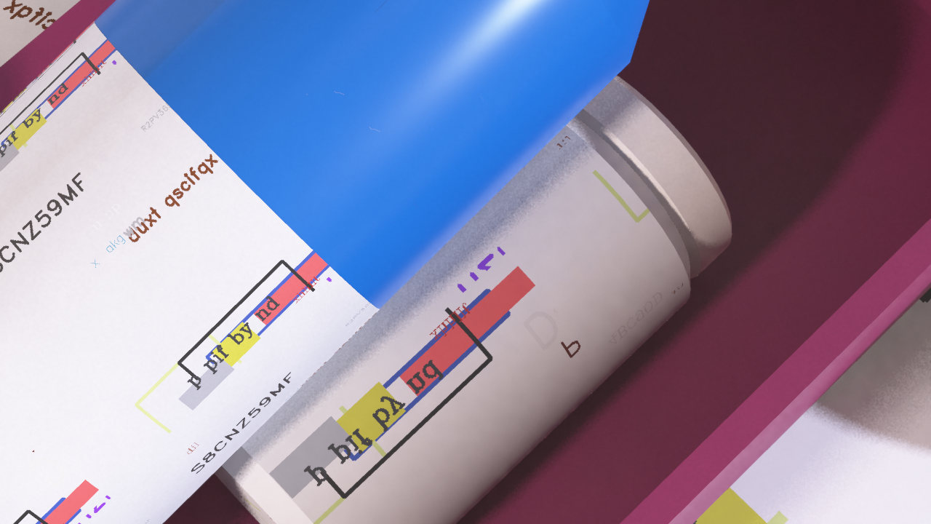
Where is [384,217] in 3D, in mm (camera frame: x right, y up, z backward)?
(-17, 9, -425)

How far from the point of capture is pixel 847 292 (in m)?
0.564

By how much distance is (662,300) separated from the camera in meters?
0.511

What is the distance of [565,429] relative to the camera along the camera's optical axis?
21.75 inches

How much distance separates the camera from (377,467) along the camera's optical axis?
480 millimetres

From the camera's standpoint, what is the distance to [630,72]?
58.1cm

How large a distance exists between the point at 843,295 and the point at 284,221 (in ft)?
0.669

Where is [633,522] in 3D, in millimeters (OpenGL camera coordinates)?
(35, -54, -428)

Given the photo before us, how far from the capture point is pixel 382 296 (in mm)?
445

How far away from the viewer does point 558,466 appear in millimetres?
550

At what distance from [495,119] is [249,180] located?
53 mm

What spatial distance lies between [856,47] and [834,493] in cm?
12.7

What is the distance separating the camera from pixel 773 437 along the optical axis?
51.5 cm

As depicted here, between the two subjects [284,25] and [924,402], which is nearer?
[284,25]

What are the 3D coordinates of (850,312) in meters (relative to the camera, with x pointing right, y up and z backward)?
(0.082, -0.011, -0.441)

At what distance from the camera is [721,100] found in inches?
22.79

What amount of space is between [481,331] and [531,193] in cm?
3.6

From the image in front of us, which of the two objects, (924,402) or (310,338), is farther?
(924,402)

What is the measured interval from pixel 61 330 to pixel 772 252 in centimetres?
22.7

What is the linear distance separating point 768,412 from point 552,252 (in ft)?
0.259
